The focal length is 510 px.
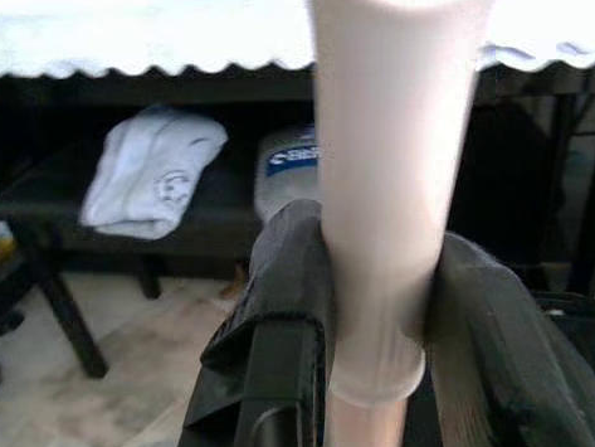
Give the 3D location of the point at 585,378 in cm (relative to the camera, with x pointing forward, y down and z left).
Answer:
(6.1, 1.9, -3.5)

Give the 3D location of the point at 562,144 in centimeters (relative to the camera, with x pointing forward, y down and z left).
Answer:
(83.4, -13.4, -44.9)

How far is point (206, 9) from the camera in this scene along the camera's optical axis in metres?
0.657

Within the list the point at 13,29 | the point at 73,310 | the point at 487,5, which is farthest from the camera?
the point at 73,310

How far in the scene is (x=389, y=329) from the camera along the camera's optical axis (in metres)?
0.091

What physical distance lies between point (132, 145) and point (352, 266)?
779 mm

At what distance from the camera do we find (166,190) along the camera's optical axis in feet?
2.501

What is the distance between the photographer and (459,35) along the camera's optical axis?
0.198ft

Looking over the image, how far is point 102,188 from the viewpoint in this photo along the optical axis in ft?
2.560

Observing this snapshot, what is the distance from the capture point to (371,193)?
73 millimetres

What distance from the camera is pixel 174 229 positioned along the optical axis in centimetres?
76.3

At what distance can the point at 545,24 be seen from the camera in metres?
0.567

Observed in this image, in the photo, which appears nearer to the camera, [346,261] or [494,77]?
[346,261]

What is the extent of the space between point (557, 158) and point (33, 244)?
915 millimetres

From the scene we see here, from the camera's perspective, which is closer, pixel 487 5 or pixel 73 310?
pixel 487 5

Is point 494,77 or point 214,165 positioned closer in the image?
point 494,77

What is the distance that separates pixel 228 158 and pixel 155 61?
7.76 inches

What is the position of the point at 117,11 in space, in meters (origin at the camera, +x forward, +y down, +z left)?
(0.694, -0.278, 0.235)

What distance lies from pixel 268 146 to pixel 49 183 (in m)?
0.382

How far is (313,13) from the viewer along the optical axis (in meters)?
0.063

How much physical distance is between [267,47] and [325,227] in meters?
0.618

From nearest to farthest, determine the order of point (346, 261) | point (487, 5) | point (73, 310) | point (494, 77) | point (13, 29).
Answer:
point (487, 5) → point (346, 261) → point (494, 77) → point (13, 29) → point (73, 310)
